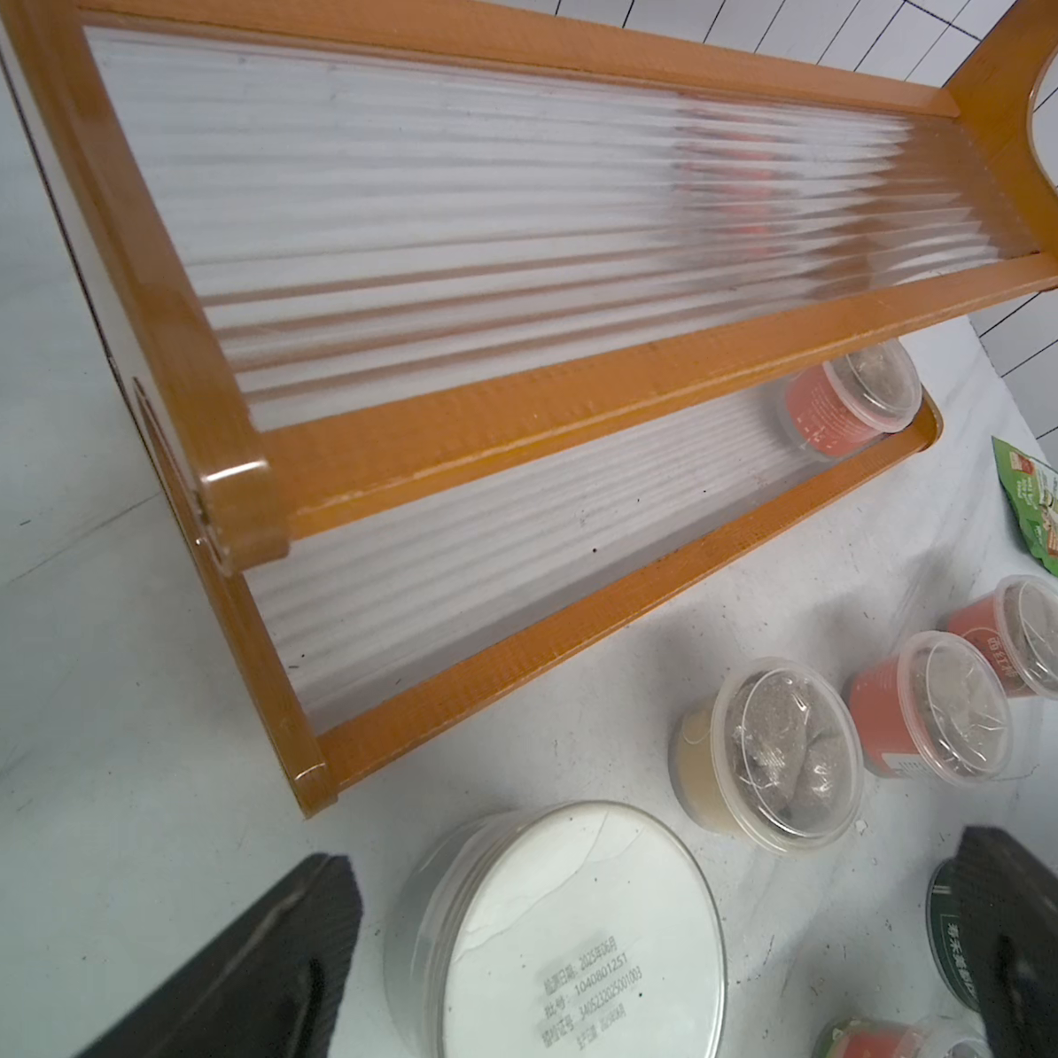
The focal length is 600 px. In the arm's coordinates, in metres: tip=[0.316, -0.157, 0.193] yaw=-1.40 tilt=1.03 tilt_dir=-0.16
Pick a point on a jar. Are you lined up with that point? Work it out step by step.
Jar: pixel (570, 938)
Going straight down, the gripper lands at: (472, 867)
Error right in the image ~ 0.028 m
Error up in the image ~ -0.016 m
Image right, in the arm's axes = (cos(yaw), sin(yaw)) = (cos(-1.40), sin(-1.40)) = (0.170, -0.985)
Image up, in the arm's axes = (-sin(yaw), cos(yaw)) = (0.985, 0.170)
Move = error right * image right + error up * image up = 0.028 * (0.170, -0.985) + (-0.016) * (0.985, 0.170) = (-0.011, -0.030) m
Target = tip + move = (0.316, -0.157) + (-0.011, -0.030) = (0.305, -0.187) m
Distance to move = sqrt((-0.011)**2 + (-0.030)**2) = 0.032 m
Lined up (within 0.02 m)? 0.032 >= 0.02, so no
